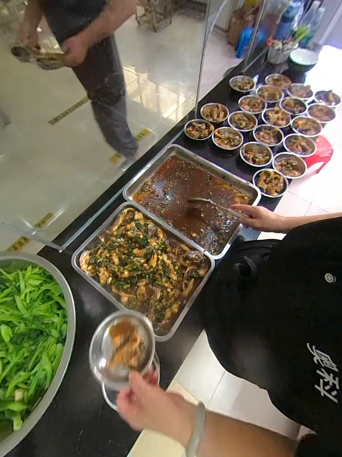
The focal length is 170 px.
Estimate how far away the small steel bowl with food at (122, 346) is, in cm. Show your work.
Endpoints: (119, 310), (119, 392)
True size ≈ 18.5 cm
Size in pixels = 392 - 310 = 82 px
Distance from the camera = focal length × true size / size in pixels = 170 × 18.5 / 82 = 38.4 cm
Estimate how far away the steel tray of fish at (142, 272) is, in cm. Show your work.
Endpoints: (96, 229), (190, 308)
True size ≈ 40.4 cm
Size in pixels = √((190 - 96)² + (308 - 229)²) = 123 px
Distance from the camera = focal length × true size / size in pixels = 170 × 40.4 / 123 = 55.8 cm
